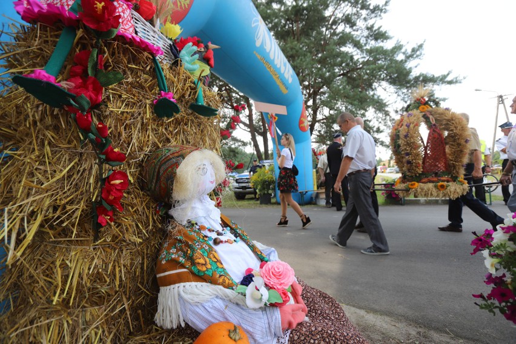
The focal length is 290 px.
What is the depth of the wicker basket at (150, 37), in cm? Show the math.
Edges: (131, 11), (174, 60)
Physical size ≈ 33.2 cm
Size in the image = √((174 - 131)² + (60 - 11)²) = 65 px
Depth = focal length · physical size / size in the image = 290 · 33.2 / 65 = 148.1 cm
